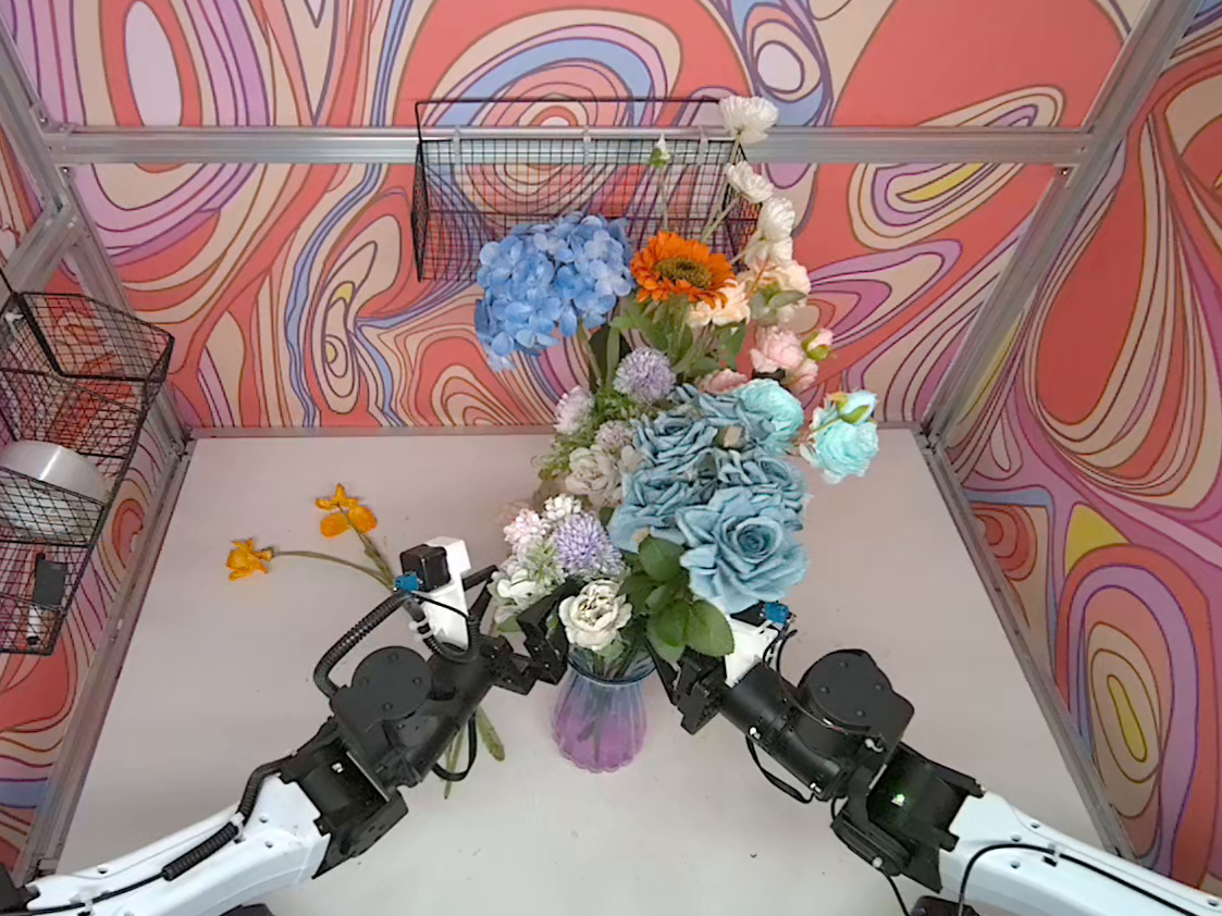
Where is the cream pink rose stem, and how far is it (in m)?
(778, 291), 0.855 m
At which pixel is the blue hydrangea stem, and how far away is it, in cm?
(533, 288), 72.6 cm
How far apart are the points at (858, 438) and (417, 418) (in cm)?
73.7
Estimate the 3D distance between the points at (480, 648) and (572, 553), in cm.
11.6
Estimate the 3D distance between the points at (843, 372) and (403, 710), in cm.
96.0
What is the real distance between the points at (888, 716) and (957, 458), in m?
0.86
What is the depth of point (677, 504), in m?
0.62
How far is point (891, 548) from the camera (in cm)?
110.4
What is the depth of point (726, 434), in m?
0.64
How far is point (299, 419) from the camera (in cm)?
126.7
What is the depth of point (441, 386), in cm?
122.3
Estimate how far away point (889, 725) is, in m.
0.55
